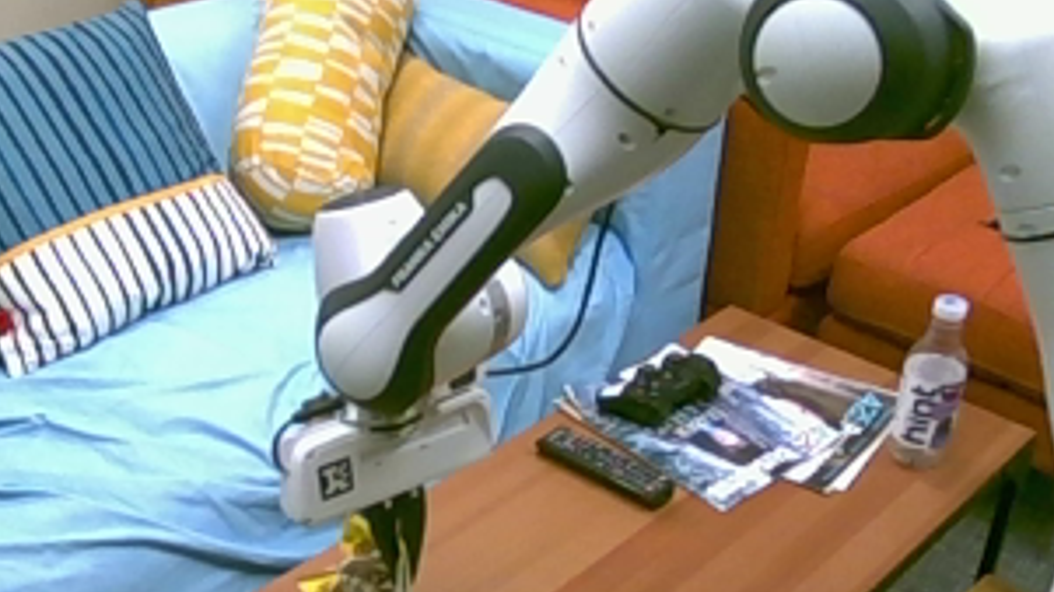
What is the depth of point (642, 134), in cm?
86.9
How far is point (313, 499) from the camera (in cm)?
113.2
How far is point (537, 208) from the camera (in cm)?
88.5
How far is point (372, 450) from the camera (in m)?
1.155
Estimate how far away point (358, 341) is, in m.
0.973
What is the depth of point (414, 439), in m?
1.177
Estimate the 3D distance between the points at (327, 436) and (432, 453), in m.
0.107
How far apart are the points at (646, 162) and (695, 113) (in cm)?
4.4
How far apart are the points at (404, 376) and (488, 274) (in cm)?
10.1
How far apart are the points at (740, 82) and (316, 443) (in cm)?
44.8
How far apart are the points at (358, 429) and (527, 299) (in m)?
0.182
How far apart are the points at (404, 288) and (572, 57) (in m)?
0.190
